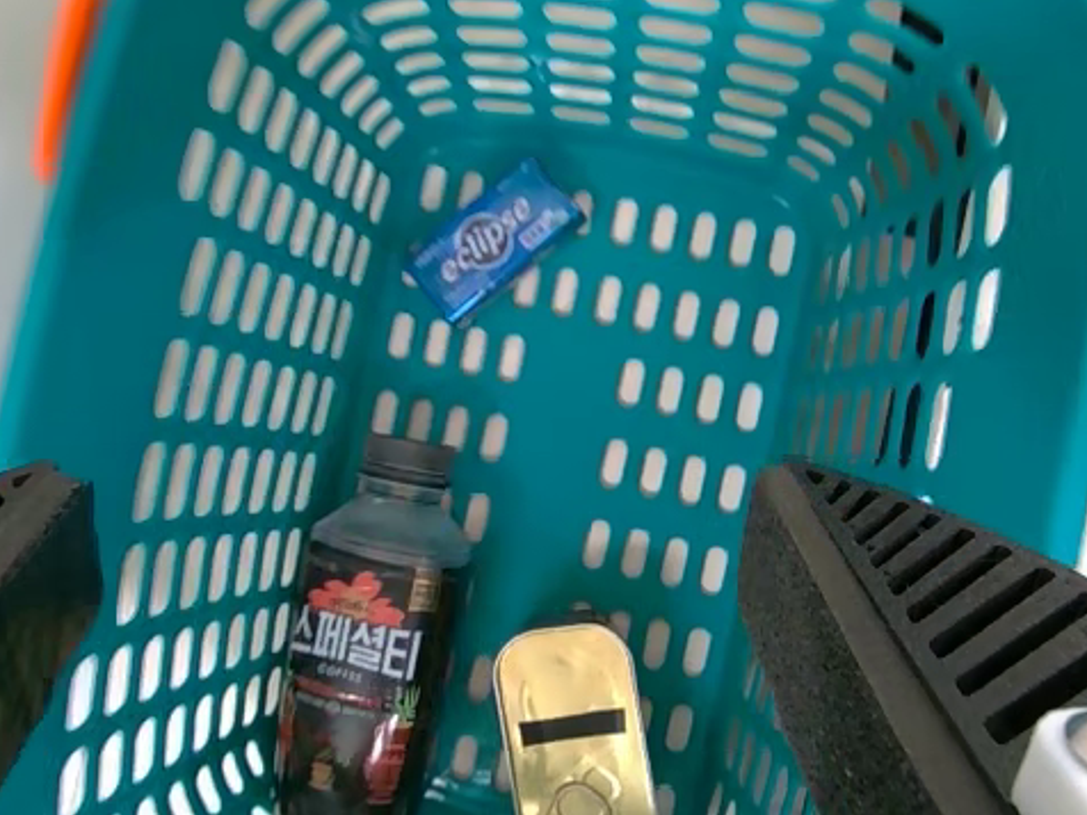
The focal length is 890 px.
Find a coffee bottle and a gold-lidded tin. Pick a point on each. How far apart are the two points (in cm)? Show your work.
Coffee bottle: at (368, 651), depth ≈ 34.8 cm
Gold-lidded tin: at (576, 752), depth ≈ 35.6 cm
Gap in the image plane ≈ 9.2 cm
Depth gap = 35.6 - 34.8 = 0.8 cm
Distance = sqrt(gap in the image plane^2 + depth gap^2) = sqrt(9.2^2 + 0.8^2) = 9.2 cm
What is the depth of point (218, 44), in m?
0.266
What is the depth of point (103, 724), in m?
0.284
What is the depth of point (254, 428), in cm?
33.9
